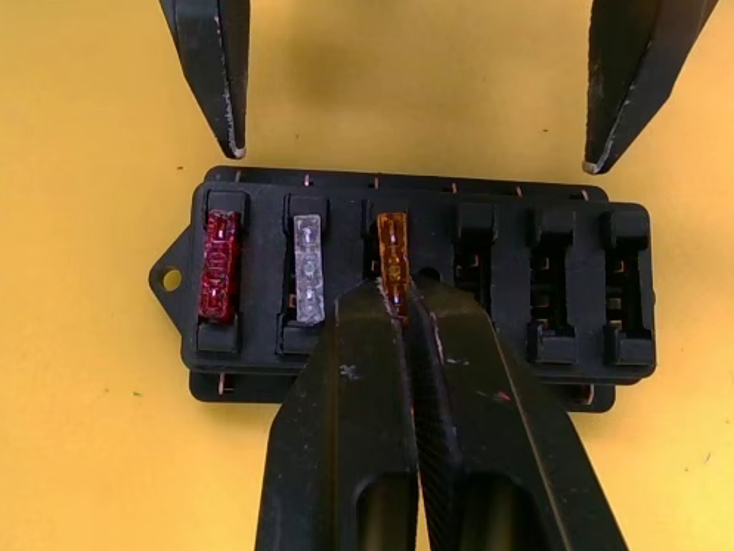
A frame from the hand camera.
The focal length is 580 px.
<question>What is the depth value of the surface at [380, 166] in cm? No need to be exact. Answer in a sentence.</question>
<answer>The surface at [380, 166] has a depth from the camera of 14 cm.</answer>
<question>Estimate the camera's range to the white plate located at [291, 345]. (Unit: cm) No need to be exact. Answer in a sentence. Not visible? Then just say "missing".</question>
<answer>missing</answer>
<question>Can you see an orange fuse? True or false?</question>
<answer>True.</answer>
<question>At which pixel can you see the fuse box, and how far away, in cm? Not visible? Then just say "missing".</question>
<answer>[433, 225], 11 cm</answer>
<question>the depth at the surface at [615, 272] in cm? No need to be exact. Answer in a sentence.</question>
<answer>The camera is separated from the surface at [615, 272] by 11 cm.</answer>
